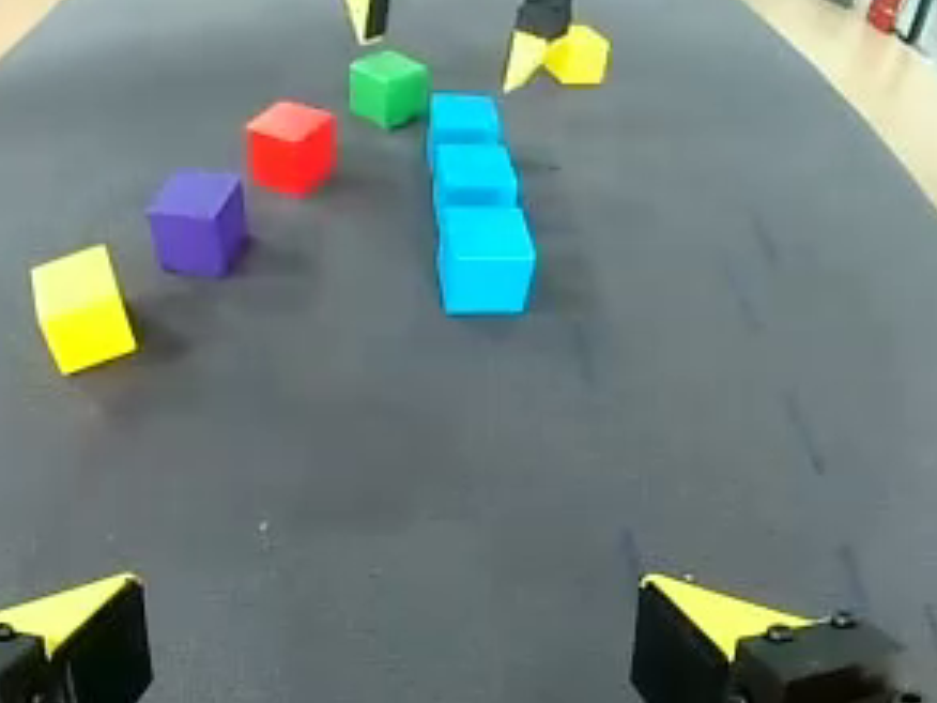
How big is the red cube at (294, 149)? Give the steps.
Real size ≈ 4.0 cm
Edge pixels: (248, 149), (335, 149)
Apparent size = 335 - 248 = 87 px
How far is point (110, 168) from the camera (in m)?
0.32
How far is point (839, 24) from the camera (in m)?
3.22
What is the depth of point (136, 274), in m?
0.26
